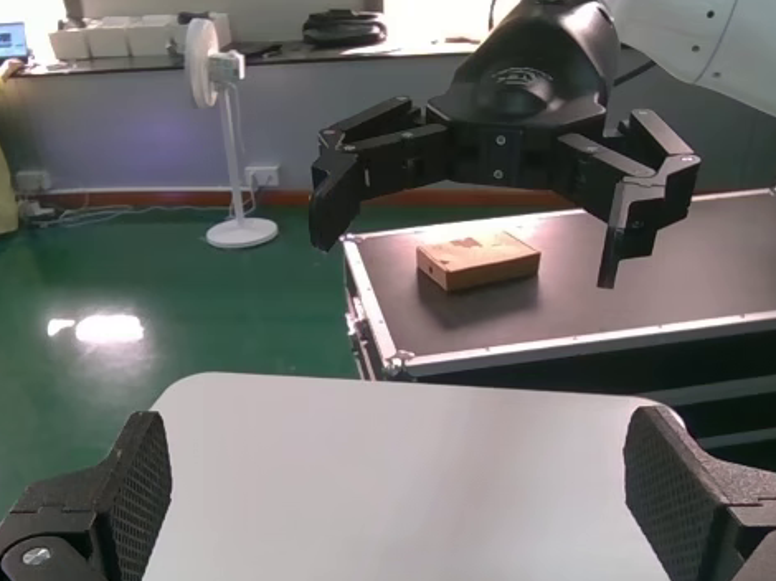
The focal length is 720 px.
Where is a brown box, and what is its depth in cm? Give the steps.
Location: (477, 261)
Edges: (421, 271), (536, 250)
Size in pixels = √((536 − 421)² + (271 − 250)²) = 117 px
Physical size ≈ 25.9 cm
Depth = focal length × physical size ÷ size in pixels = 720 × 25.9 ÷ 117 = 159.4 cm
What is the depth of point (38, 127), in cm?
367.0
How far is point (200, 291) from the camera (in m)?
3.09
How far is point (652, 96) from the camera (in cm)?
311.9
